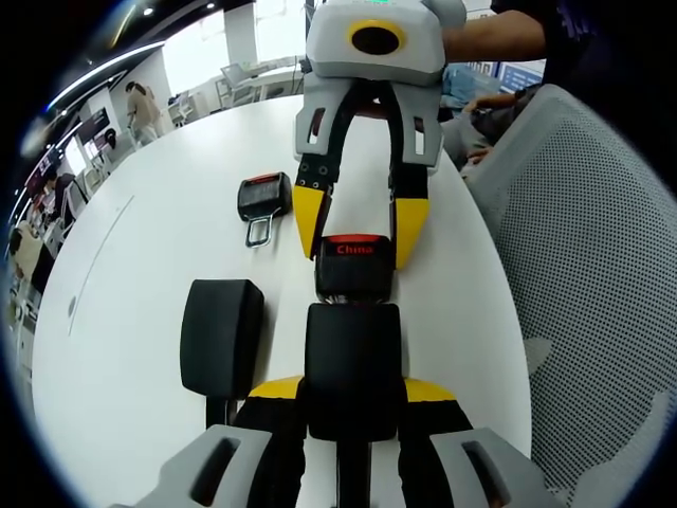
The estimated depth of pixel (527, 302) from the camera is 164 millimeters.
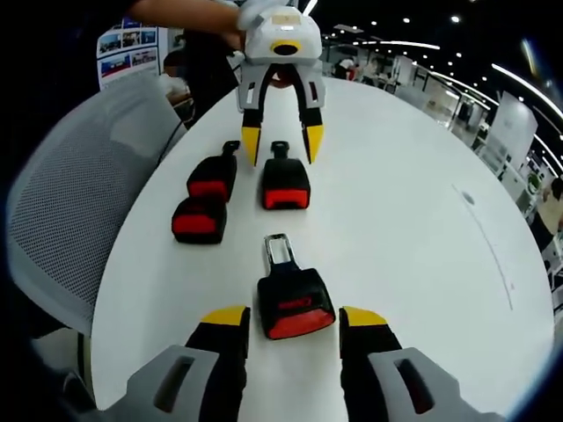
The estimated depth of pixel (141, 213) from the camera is 193 millimeters.
